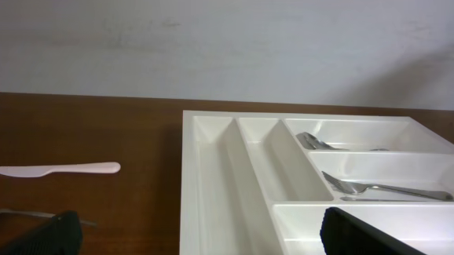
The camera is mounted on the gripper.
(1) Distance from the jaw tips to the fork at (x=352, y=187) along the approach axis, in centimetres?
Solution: About 22.5 cm
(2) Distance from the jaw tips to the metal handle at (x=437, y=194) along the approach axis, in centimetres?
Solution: About 22.2 cm
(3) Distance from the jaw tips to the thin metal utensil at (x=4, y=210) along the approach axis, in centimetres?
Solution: About 15.7 cm
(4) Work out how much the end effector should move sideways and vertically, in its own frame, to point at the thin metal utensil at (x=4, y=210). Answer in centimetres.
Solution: Left 23.6 cm, down 14.3 cm
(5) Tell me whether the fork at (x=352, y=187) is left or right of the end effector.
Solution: Right
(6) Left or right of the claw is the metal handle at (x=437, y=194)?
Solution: Right
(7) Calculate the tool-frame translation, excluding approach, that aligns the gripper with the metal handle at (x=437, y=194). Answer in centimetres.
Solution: Right 34.2 cm, down 17.3 cm
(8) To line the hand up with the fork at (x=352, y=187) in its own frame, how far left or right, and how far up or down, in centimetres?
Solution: Right 21.7 cm, down 16.3 cm
